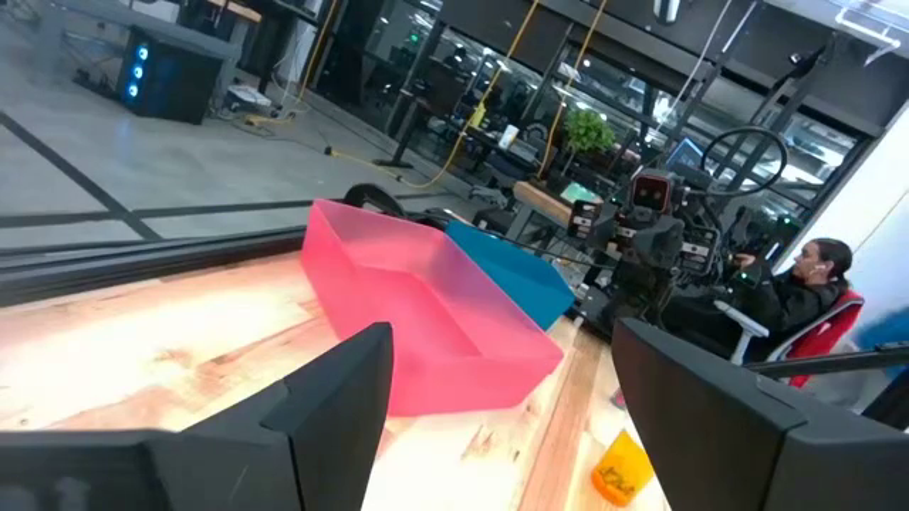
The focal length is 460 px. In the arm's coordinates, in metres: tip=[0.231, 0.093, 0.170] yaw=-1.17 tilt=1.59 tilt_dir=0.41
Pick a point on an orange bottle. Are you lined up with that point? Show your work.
Orange bottle: at (622, 473)
Where the gripper would land if lowered vertically: below the image
Error right in the image ≈ 0.231 m
Error up in the image ≈ 0.219 m
Image right, in the arm's axes = (cos(yaw), sin(yaw)) = (cos(-1.17), sin(-1.17)) = (0.390, -0.921)
Image up, in the arm's axes = (-sin(yaw), cos(yaw)) = (0.921, 0.390)
Move = error right · image right + error up · image up = 0.231 · (0.390, -0.921) + 0.219 · (0.921, 0.390) = (0.292, -0.127) m
New position = tip + move = (0.231, 0.093) + (0.292, -0.127) = (0.523, -0.034) m
Distance to move = √(0.292² + (-0.127)²) = 0.318 m
Lined up (within 0.02 m)? 0.318 ≥ 0.02, so no
